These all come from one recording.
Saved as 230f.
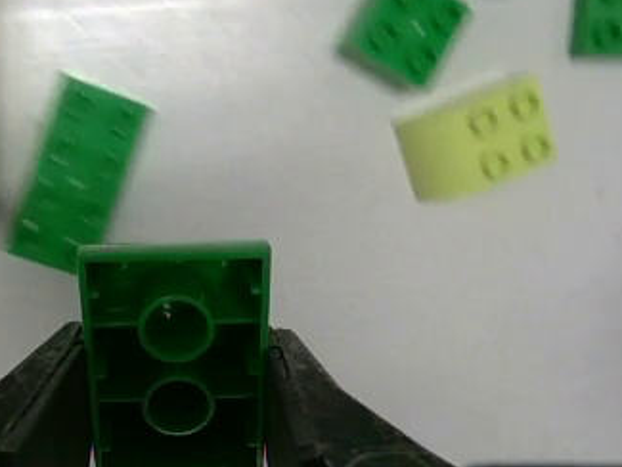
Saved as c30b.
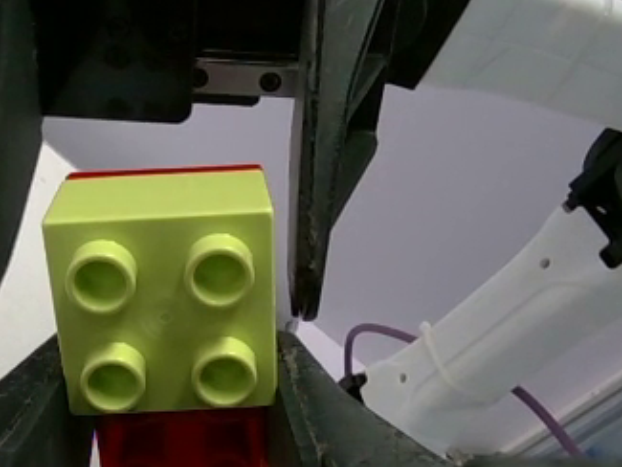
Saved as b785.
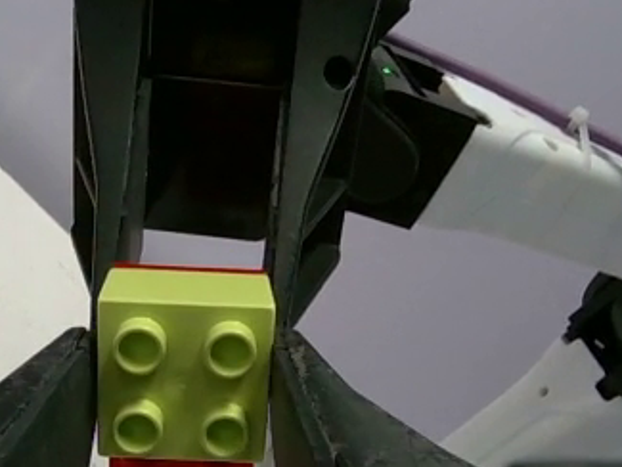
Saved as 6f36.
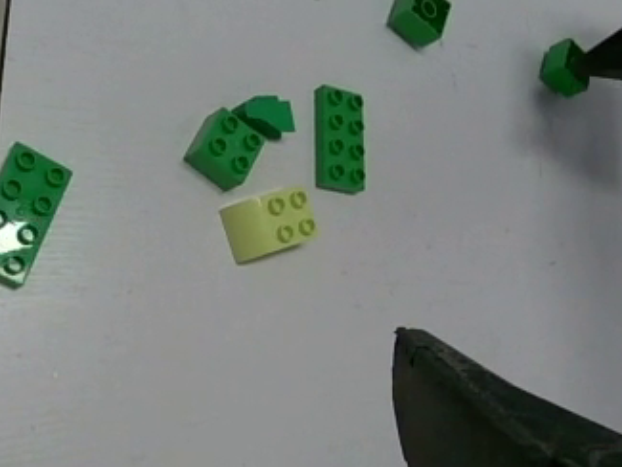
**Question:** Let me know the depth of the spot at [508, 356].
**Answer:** 542 mm.

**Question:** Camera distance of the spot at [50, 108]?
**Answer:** 370 mm.

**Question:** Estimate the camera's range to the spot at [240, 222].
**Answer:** 416 mm.

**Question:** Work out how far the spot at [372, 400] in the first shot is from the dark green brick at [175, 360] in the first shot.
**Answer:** 189 mm.

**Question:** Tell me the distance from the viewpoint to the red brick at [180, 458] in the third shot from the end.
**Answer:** 123 mm.

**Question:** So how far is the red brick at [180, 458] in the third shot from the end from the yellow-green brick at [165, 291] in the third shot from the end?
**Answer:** 36 mm.

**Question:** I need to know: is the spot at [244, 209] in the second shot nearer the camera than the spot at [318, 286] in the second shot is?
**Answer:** Yep.

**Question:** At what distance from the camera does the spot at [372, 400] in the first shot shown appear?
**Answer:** 303 mm.

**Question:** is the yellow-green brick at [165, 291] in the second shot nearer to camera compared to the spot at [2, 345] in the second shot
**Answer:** Yep.

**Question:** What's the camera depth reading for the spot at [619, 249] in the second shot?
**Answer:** 429 mm.

